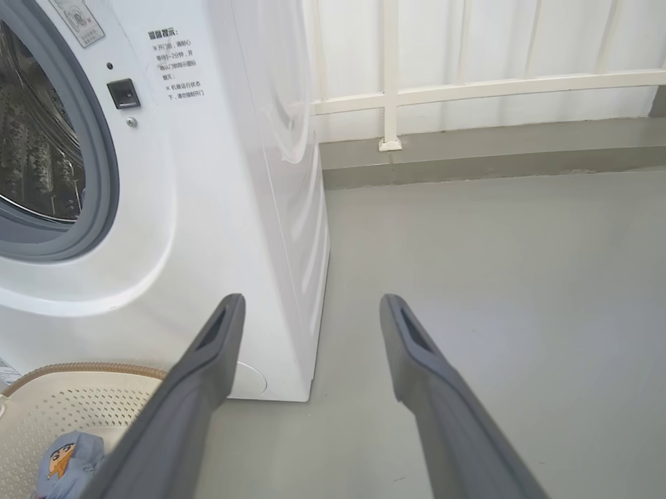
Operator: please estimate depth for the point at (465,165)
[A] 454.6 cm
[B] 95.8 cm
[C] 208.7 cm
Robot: B
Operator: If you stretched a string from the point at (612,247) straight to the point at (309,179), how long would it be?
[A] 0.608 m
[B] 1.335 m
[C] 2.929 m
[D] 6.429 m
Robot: A
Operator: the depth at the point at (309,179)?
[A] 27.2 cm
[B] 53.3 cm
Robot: B
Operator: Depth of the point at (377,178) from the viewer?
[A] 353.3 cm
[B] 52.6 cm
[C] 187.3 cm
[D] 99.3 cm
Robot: D
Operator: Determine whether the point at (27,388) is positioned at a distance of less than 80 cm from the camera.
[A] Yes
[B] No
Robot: A
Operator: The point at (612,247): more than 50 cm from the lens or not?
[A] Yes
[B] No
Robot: A
